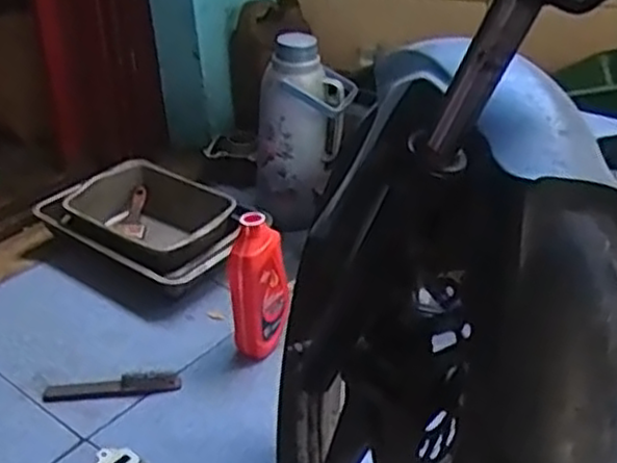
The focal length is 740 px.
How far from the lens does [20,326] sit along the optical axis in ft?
4.12

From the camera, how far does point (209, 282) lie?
1.31m

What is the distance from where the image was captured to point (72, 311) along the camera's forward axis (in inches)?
50.64

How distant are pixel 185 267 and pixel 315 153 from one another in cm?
34.6

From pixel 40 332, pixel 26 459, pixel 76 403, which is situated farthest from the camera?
pixel 40 332

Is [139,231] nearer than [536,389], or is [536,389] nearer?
[536,389]

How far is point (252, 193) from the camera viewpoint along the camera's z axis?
1.68 meters

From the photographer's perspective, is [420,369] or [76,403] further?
[76,403]

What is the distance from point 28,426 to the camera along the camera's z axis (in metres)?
1.04

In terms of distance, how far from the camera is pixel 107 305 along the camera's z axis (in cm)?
129.8

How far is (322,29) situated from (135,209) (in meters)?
0.70

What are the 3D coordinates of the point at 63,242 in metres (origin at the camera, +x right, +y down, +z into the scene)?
(-0.483, 0.022, 1.442)

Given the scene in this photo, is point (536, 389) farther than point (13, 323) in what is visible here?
No

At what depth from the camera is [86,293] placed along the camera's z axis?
132.7 centimetres

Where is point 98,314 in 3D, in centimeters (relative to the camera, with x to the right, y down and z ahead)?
(-37.0, 14.6, 128.0)

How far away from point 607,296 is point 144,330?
94.5 centimetres

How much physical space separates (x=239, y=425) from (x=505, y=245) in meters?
0.66

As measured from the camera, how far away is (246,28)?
69.28 inches

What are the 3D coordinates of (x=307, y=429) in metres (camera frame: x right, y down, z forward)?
(-0.001, 0.238, 0.884)

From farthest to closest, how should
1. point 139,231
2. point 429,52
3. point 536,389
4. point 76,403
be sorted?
point 139,231 → point 76,403 → point 429,52 → point 536,389

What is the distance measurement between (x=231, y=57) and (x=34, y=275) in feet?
2.36

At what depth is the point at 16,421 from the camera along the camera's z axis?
1047 millimetres

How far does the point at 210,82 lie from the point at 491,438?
1.46 meters
